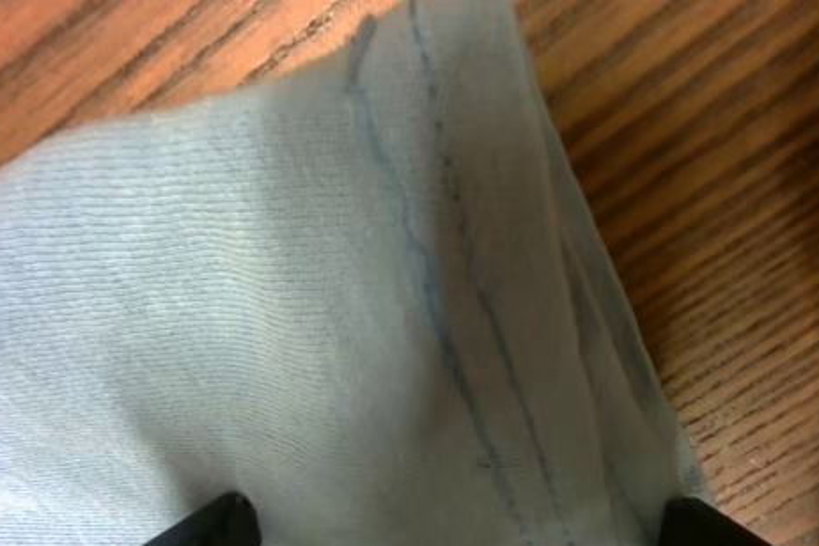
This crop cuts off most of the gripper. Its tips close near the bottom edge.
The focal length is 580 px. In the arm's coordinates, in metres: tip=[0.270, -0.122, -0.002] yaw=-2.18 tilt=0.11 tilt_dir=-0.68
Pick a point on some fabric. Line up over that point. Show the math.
Fabric: pixel (268, 298)
Where the gripper would land: (456, 527)
Gap right in the picture ≈ -0.028 m
Gap up in the picture ≈ 0.039 m
Picture right, in the arm's axes = (cos(yaw), sin(yaw)) = (cos(-2.18), sin(-2.18)) = (-0.572, -0.820)
Picture up, in the arm's axes = (-sin(yaw), cos(yaw)) = (0.820, -0.572)
Move = gap right · picture right + gap up · picture up = -0.028 · (-0.572, -0.820) + 0.039 · (0.820, -0.572) = (0.048, 0.001) m
Goal = tip + move = (0.270, -0.122) + (0.048, 0.001) = (0.318, -0.121) m
Length of the move = √(0.048² + 0.001²) = 0.048 m
Lined up before moving (within 0.02 m)? 0.048 ≥ 0.02, so no
